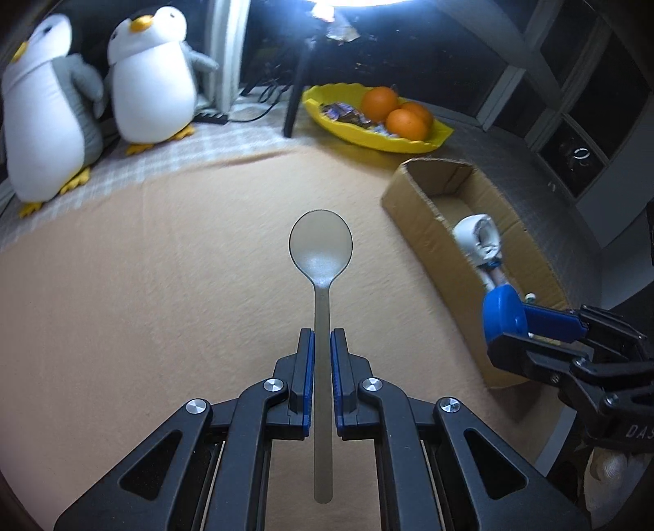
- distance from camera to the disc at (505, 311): 10 centimeters
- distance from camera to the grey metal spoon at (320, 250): 14 centimeters
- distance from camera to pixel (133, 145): 25 centimeters
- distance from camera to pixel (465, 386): 20 centimeters
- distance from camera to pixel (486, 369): 20 centimeters
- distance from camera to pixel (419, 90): 52 centimeters
